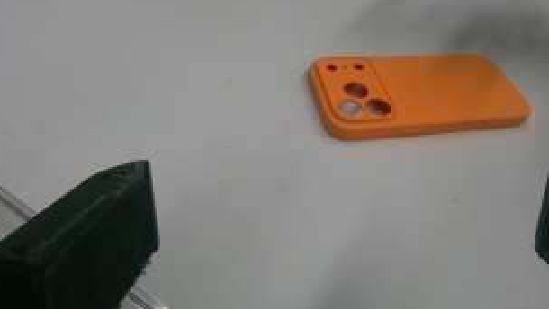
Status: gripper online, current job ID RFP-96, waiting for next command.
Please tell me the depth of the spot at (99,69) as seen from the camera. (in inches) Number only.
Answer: 11.0
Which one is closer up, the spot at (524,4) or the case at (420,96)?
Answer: case at (420,96)
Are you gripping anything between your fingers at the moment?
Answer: No, the space between my fingers is empty.
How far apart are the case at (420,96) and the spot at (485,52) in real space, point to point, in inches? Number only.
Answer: 4.6
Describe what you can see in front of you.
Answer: An orange phone case lies on a pale, smooth surface, with my dark gripper fingers at the left and right edges and part of something clear at the lower left.
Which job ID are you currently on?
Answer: Job ID RFP-96.
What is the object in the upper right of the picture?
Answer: It is an orange phone case with camera cutouts.
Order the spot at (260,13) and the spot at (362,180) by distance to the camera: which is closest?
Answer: spot at (362,180)
